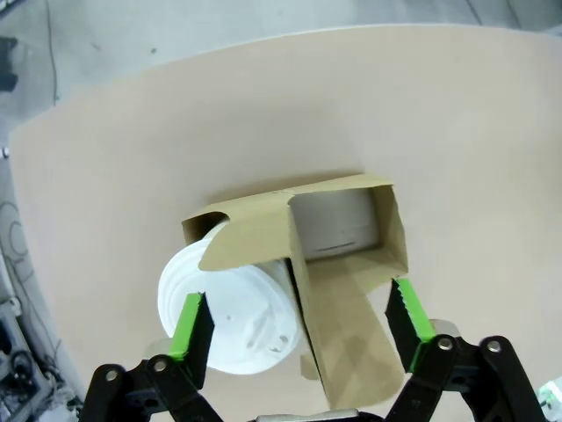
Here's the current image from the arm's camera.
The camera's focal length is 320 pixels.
### how much farther is the surface at (115, 61) compared to the surface at (422, 124)
It's 81.5cm farther away.

### depth from camera for the surface at (152, 130)
33.0cm from the camera.

### How far into the scene is the carrier seen at (347, 265), counting from the camera?
The camera is 32.4cm from the carrier seen at (347, 265).

### Less than 13cm from the camera: is that where the surface at (445, 366) is? Write 1 for yes and 0 for no.
1

### Depth of the surface at (551, 176) from the viewer?
Around 32.5cm.

### The carrier seen at (347, 265) from the surface at (152, 130), distance?
Just about 25.9cm.

